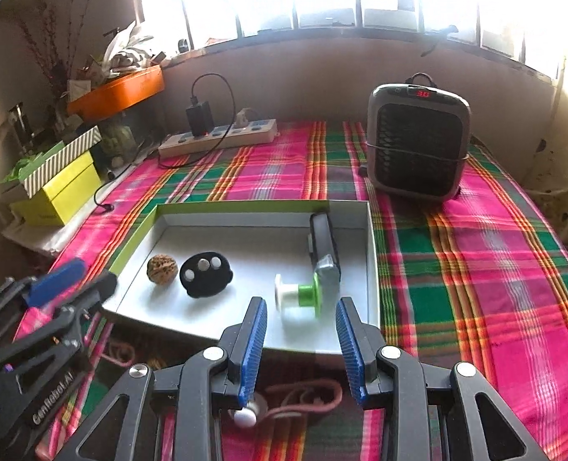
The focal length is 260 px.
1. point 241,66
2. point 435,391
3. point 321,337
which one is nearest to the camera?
point 435,391

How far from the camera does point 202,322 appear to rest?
0.195m

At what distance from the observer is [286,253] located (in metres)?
0.240

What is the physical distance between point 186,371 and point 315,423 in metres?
0.111

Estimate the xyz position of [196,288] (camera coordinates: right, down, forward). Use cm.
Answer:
(-7.6, 4.9, 20.7)

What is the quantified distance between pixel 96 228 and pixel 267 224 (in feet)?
0.977

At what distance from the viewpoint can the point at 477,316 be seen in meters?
0.158

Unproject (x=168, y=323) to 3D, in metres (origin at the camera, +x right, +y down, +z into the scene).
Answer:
(-0.102, 0.080, 0.197)

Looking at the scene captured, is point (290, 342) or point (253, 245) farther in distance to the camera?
point (253, 245)

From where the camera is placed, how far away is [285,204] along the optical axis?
0.815ft

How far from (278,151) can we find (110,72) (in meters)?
0.434

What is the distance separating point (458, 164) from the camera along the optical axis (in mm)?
221

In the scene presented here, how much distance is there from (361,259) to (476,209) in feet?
0.602

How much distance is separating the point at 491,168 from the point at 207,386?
1.615ft

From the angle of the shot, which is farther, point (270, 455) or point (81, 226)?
point (81, 226)

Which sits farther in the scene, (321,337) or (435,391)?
(321,337)

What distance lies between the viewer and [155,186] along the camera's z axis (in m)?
0.399

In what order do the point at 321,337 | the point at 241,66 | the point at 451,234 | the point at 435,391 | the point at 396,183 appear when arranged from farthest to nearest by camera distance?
the point at 241,66
the point at 396,183
the point at 451,234
the point at 321,337
the point at 435,391

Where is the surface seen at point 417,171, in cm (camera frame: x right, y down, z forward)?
(14.4, -6.6, 24.8)

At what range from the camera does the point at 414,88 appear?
0.689 ft

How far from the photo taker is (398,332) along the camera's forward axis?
16.7 centimetres

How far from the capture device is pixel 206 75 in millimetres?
533

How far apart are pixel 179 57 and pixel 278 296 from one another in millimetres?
671
